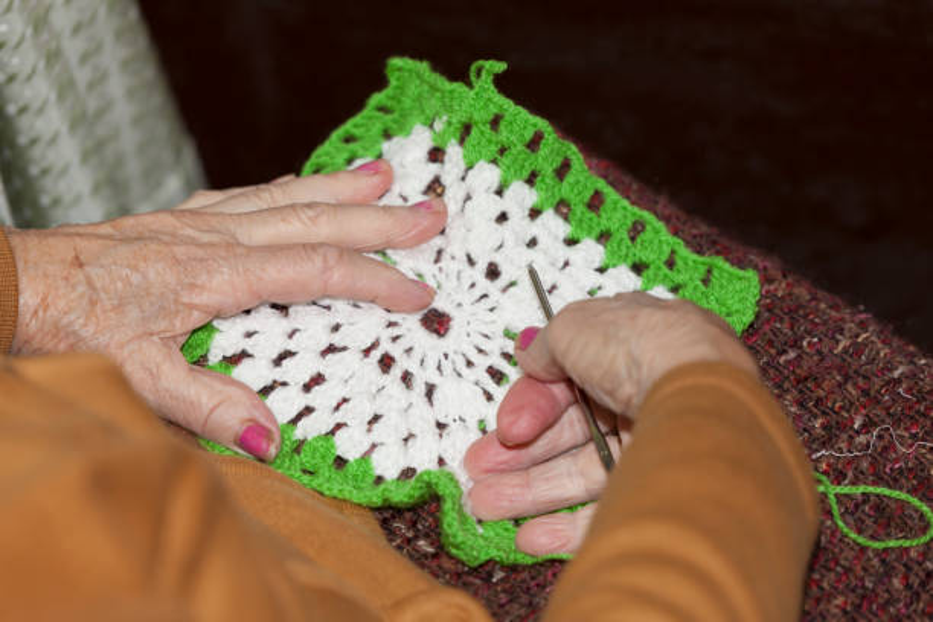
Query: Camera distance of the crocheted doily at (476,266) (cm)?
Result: Roughly 56.4 centimeters from the viewpoint.
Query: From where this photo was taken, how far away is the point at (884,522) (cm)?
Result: 49.6 centimeters from the camera.
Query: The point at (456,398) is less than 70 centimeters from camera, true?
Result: Yes
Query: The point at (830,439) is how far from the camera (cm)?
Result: It's about 51.5 centimeters away.
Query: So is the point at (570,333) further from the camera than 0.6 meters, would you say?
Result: No
